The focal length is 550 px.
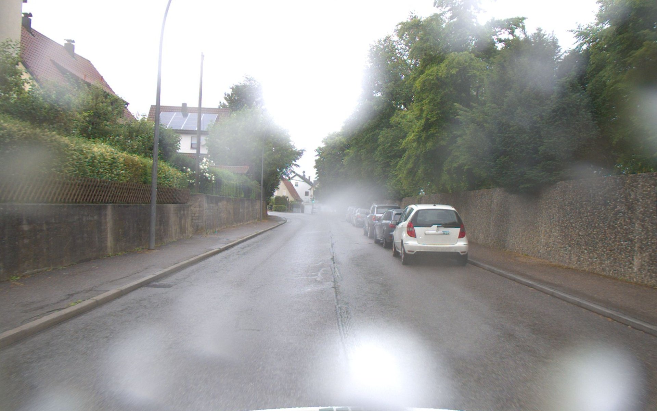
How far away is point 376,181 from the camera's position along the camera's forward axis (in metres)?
60.3

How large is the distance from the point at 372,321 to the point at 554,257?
32.8ft

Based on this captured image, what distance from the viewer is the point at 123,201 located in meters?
15.4

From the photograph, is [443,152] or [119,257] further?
[443,152]

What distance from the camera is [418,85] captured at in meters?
24.4

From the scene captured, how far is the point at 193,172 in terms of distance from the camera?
26524mm

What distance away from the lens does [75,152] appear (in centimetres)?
1258

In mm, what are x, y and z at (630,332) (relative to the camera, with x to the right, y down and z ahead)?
(3715, 1558, 6927)

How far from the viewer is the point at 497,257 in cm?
1624

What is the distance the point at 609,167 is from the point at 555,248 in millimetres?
3919

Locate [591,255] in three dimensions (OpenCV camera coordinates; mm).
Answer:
(6285, 1244, 13507)

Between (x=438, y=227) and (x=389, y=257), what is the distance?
2863 mm

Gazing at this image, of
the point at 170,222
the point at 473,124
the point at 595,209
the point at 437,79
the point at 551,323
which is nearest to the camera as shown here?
the point at 551,323

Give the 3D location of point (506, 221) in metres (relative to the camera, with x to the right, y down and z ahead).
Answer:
(6.23, 0.64, 19.93)

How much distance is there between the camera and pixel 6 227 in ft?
31.3

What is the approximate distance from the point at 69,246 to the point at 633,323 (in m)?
10.7

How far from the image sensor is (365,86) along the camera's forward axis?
197 ft

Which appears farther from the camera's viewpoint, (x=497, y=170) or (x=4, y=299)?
(x=497, y=170)

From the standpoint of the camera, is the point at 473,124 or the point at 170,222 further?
the point at 170,222

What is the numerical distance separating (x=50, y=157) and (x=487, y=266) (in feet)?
34.1

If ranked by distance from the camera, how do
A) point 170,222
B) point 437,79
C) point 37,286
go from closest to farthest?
1. point 37,286
2. point 170,222
3. point 437,79

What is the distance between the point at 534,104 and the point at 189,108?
49.6 metres

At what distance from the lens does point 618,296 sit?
9353 millimetres
